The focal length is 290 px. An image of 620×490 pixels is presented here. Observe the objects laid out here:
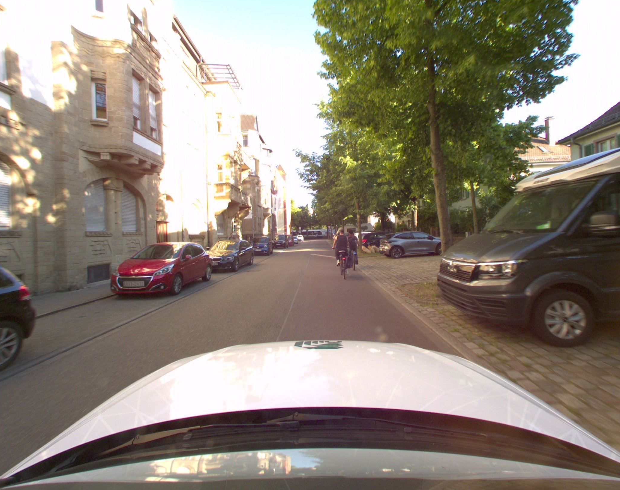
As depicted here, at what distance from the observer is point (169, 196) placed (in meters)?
15.3

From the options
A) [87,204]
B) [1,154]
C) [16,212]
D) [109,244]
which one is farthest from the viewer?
[109,244]

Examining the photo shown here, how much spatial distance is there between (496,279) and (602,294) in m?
1.22

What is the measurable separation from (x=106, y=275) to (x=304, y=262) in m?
9.32

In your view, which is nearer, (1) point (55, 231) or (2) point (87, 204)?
(1) point (55, 231)

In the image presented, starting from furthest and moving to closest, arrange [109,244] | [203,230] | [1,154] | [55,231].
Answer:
[203,230], [109,244], [55,231], [1,154]

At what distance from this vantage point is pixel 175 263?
841 cm

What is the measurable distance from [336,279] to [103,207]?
28.8ft

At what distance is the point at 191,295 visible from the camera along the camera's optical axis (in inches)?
338

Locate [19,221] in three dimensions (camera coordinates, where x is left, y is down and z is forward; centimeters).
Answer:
(765, -62, 777)

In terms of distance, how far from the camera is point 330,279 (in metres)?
10.5

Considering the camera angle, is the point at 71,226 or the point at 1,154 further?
the point at 71,226

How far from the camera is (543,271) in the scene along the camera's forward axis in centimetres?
366

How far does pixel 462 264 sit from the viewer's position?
14.3 feet

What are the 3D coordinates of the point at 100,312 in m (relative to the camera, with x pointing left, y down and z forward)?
(4.76, 1.50, 6.78)

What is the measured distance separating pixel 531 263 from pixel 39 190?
11.5m

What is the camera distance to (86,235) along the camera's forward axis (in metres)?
9.50

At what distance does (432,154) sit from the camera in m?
7.07

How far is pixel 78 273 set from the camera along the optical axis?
30.0ft

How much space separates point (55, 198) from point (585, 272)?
479 inches

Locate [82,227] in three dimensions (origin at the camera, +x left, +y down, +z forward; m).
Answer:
(7.20, -0.55, 9.30)

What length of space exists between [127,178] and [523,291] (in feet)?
42.5

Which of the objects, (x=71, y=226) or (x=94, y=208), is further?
(x=94, y=208)
